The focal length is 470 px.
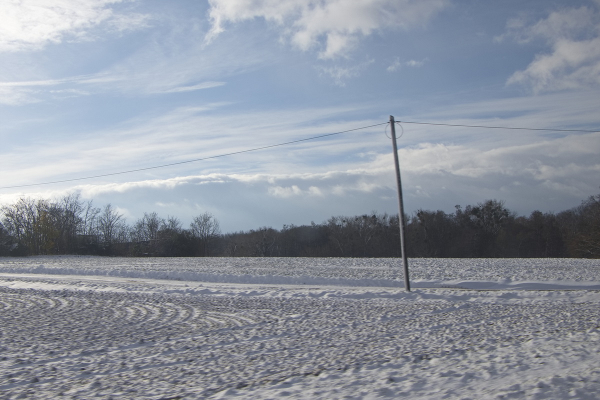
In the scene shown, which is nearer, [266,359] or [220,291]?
[266,359]

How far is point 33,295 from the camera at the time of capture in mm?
18500

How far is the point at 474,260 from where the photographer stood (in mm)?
33906

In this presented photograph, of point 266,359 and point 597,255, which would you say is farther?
point 597,255

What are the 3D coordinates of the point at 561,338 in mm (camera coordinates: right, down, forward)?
(4985, 2642, 8898)

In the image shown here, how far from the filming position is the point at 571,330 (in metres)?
9.67

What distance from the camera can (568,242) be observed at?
59.8 meters

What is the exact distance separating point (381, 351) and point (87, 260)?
39.6 meters

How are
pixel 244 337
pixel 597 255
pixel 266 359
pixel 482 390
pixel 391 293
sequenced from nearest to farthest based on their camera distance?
pixel 482 390 < pixel 266 359 < pixel 244 337 < pixel 391 293 < pixel 597 255

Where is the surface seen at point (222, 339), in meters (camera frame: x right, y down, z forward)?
(-1.62, 2.92, 9.80)

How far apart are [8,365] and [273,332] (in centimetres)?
505

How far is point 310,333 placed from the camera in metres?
10.3

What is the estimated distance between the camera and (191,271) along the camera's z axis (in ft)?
88.7

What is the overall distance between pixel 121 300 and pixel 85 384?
10.6 metres

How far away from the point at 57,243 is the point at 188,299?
53.6 meters

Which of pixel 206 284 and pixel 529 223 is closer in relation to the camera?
pixel 206 284

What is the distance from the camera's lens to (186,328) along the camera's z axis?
1106 centimetres

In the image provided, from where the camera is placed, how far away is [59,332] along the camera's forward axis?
34.1 feet

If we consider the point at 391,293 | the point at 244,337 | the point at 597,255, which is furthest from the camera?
the point at 597,255

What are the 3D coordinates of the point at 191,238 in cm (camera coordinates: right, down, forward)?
(-1519, 541, 6525)

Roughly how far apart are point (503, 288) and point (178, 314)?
44.3ft

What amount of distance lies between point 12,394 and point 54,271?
27723 mm

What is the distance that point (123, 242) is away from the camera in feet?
244
